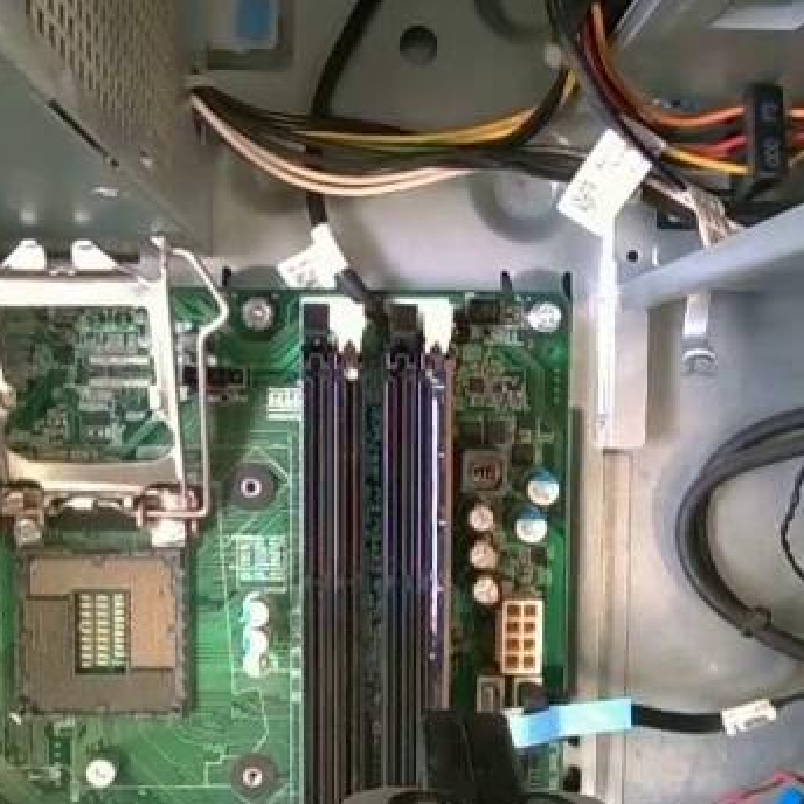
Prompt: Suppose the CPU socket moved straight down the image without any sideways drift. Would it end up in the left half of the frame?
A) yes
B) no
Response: A)

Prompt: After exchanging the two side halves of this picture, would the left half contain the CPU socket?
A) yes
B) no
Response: B)

